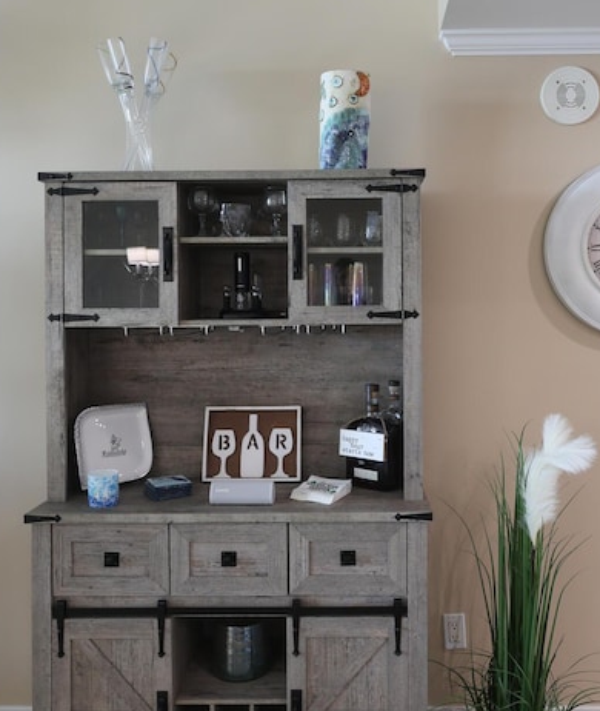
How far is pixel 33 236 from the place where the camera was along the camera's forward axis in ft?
7.58

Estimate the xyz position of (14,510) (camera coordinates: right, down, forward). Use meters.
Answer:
(-0.97, 0.53, 2.30)

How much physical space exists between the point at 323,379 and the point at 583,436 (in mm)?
891

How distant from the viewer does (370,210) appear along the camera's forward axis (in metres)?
1.88

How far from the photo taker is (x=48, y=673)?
1765mm

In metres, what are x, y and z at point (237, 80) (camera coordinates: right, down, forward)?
(-0.20, -0.92, 2.27)

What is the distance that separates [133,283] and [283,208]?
495 millimetres

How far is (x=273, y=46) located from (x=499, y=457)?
1.58 meters

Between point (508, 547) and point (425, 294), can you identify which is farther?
point (425, 294)

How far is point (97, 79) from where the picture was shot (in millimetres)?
2314

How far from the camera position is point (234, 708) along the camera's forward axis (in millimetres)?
1868

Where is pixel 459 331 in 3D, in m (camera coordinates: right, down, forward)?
(0.54, -0.08, 2.19)

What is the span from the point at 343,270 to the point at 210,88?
0.87 metres

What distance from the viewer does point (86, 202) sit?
1919 millimetres

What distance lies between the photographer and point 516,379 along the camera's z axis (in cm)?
217

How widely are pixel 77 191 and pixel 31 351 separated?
2.20 feet

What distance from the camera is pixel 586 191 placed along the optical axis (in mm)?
2108

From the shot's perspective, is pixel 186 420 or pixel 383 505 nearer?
pixel 383 505

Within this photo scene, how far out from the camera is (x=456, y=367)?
7.17 ft

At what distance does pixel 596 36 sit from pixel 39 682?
258 centimetres
